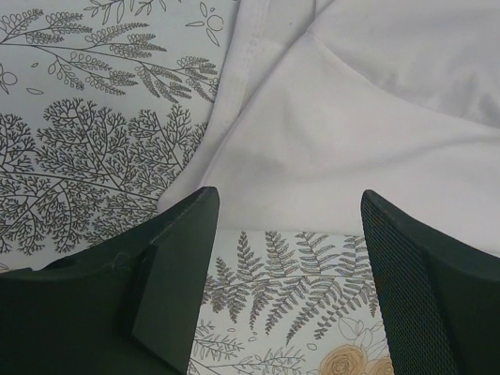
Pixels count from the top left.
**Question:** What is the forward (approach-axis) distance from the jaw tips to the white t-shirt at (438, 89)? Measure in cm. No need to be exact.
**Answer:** 11 cm.

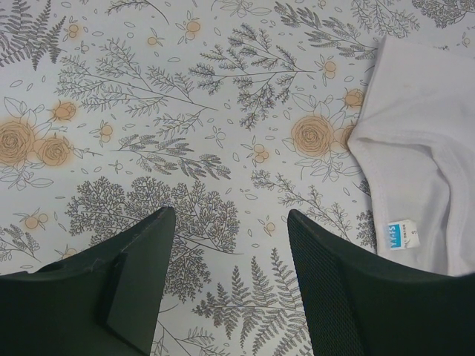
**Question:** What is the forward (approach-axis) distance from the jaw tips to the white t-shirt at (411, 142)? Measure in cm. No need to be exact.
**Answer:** 12 cm.

